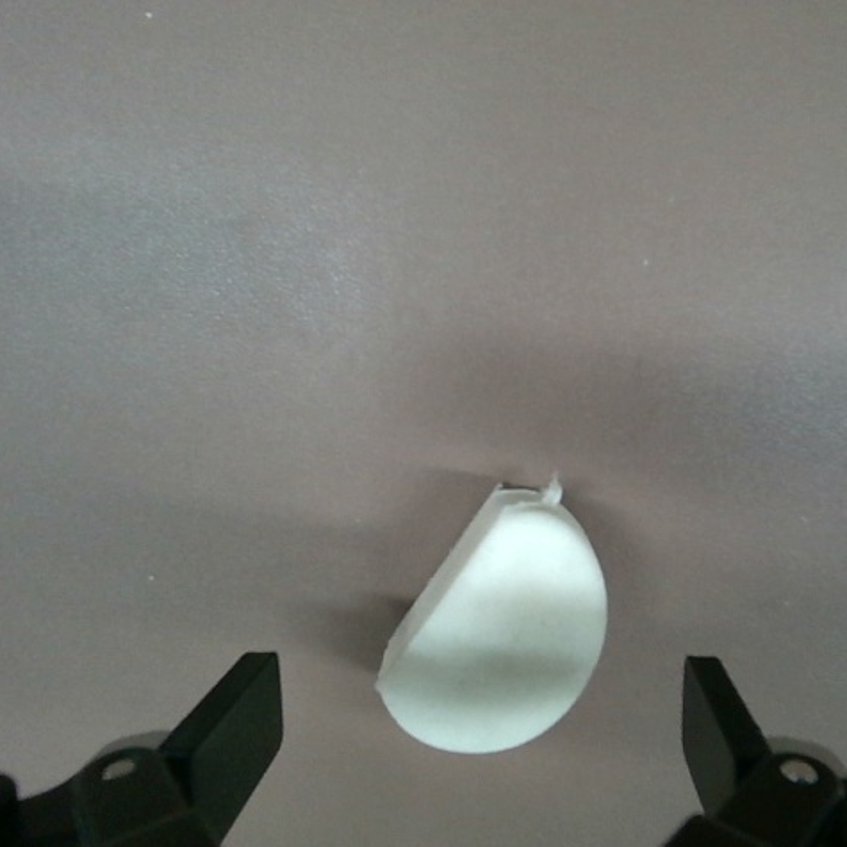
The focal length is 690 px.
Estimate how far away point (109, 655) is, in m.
0.19
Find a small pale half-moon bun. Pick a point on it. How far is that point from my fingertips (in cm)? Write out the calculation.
Where the fingertips would meet: at (481, 696), depth ≈ 16.4 cm
Small pale half-moon bun: at (496, 628), depth ≈ 15.7 cm
Forward = object depth − fingertip depth = 15.7 − 16.4 = -0.7 cm
Right of the fingertips ≈ 0.4 cm
Down from the fingertips ≈ -1.8 cm
Straight-line distance = √(forward² + right² + down²) = √((-0.7)² + 0.4² + (-1.8)²) = 2.0 cm
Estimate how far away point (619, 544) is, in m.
0.19
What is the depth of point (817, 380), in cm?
18.8
